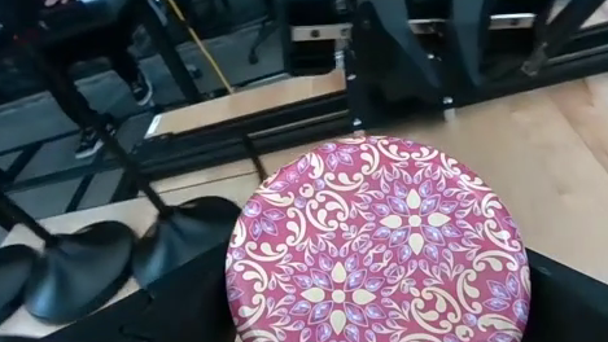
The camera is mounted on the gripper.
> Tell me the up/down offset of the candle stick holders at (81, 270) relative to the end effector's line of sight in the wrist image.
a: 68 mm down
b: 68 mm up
a: 68 mm down
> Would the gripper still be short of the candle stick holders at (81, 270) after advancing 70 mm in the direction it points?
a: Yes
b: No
a: Yes
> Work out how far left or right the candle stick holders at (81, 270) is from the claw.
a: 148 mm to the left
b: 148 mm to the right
a: 148 mm to the left
